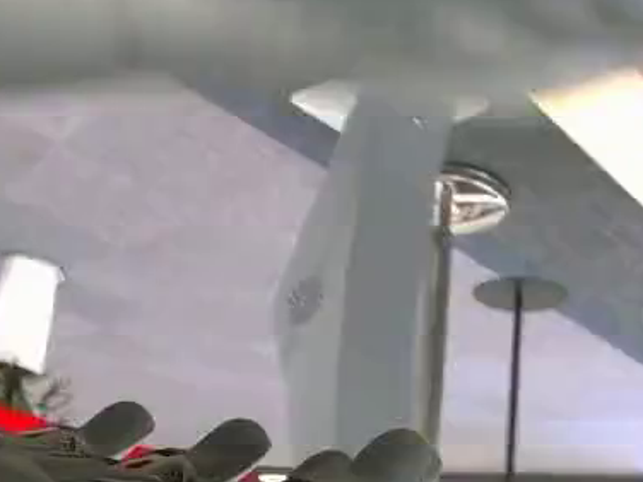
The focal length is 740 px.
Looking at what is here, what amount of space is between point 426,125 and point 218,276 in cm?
138.7

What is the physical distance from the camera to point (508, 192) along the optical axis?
1965mm

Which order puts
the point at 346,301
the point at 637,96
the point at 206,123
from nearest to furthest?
1. the point at 637,96
2. the point at 346,301
3. the point at 206,123

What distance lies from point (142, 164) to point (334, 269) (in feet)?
3.001

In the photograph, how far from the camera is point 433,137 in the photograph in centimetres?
151.9

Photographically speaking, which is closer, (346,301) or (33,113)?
(346,301)

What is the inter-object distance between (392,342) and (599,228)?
0.981 m

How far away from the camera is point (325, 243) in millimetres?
1386

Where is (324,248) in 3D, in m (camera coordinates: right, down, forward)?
(0.000, 0.016, 1.388)

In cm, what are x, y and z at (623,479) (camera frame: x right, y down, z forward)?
(190.2, 153.3, 495.1)

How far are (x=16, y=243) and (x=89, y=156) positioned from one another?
0.880m

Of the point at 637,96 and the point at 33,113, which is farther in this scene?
the point at 33,113

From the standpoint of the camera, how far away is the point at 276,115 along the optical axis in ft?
5.760

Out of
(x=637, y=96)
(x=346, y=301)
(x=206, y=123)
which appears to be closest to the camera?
(x=637, y=96)

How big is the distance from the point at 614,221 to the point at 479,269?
0.478 meters

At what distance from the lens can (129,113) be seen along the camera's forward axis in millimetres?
1818

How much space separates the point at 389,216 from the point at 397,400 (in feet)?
1.103

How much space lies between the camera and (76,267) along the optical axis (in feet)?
9.311

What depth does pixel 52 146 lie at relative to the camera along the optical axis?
1996 millimetres

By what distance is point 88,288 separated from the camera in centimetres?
304.9

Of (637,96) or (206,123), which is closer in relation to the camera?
(637,96)

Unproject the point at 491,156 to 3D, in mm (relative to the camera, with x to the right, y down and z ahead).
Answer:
(388, -195, 1824)

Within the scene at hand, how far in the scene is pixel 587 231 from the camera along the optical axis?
2.101 m
